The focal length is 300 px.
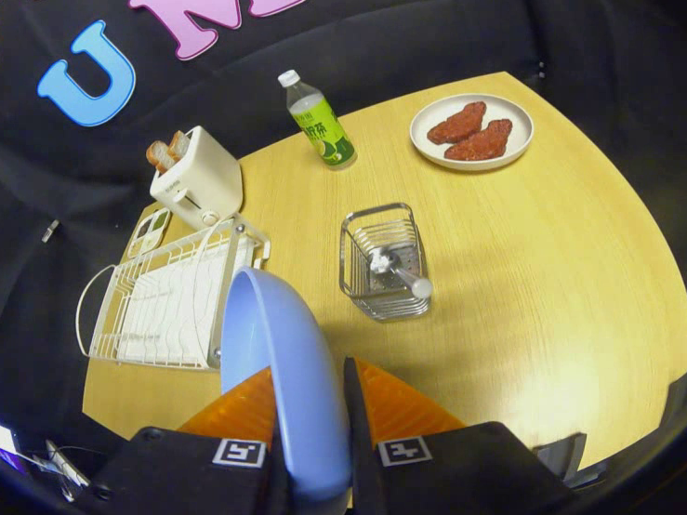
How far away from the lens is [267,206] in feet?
1.840

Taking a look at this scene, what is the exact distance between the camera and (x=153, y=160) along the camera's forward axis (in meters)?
0.480

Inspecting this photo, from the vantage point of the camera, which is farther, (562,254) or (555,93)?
(555,93)

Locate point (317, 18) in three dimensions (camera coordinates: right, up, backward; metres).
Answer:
(-0.044, 0.585, -0.451)

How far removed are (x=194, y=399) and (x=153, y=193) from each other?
1.372 feet

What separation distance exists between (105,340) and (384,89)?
0.990m

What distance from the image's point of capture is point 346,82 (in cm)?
60.7

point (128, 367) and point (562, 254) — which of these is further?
point (128, 367)

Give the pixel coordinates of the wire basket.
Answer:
[384,262]

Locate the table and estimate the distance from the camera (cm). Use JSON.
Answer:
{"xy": [540, 283], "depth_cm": 28.0}

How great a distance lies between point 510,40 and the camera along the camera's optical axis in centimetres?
50.5

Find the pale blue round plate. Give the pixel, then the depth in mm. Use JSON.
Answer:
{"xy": [280, 358], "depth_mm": 97}

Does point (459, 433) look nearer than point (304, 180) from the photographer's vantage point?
Yes

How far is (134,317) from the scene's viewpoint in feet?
1.778

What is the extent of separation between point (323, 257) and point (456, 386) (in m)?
0.268

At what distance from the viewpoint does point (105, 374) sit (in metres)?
0.514

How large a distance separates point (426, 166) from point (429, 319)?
0.874ft

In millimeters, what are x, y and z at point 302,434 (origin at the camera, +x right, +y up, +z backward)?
(-11, -62, -77)

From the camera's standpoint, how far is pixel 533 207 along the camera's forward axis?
32.7cm

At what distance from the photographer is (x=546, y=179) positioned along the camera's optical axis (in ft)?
1.101
